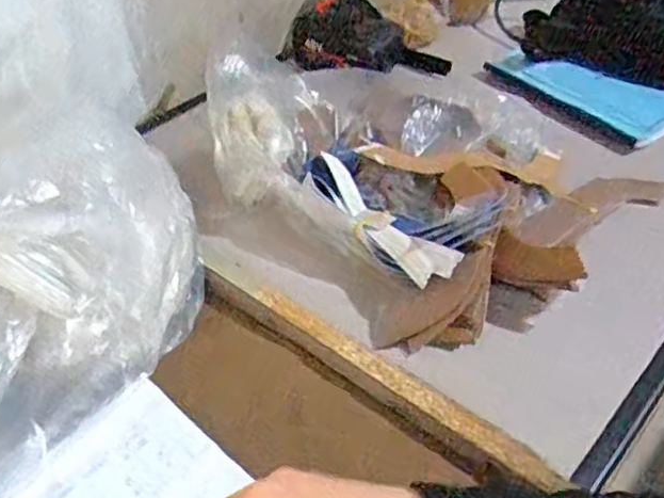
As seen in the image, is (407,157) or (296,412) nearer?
(296,412)

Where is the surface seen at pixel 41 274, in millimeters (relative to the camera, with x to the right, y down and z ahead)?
(-174, 16, 428)

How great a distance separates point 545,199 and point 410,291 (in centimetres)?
18.3

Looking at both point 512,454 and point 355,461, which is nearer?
point 512,454

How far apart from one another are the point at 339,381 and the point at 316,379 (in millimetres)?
17

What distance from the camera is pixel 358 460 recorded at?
1.571 ft

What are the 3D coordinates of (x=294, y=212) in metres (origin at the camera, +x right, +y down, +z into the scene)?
(-0.029, -0.028, 0.570)

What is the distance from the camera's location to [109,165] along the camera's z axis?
1.540 feet

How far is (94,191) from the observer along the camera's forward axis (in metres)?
0.45

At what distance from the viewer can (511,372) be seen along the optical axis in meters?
0.53

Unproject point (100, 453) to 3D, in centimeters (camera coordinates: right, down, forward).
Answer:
(-15.1, 13.5, 45.8)

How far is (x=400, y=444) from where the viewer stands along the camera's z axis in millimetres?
470

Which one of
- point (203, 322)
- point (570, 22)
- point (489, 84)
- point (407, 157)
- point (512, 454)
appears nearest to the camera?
point (512, 454)

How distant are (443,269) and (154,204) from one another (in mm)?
212

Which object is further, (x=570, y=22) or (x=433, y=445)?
(x=570, y=22)

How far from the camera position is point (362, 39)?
77.4 centimetres

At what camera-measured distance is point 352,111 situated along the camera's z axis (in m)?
0.71

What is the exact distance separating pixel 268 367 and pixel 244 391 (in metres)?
0.03

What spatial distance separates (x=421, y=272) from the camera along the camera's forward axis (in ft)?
1.66

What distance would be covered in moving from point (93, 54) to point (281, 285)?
309 mm

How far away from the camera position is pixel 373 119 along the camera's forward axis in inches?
27.15

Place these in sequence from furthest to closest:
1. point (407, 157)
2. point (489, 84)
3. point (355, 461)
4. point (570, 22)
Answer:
point (570, 22) > point (489, 84) > point (407, 157) > point (355, 461)

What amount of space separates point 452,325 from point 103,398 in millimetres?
249
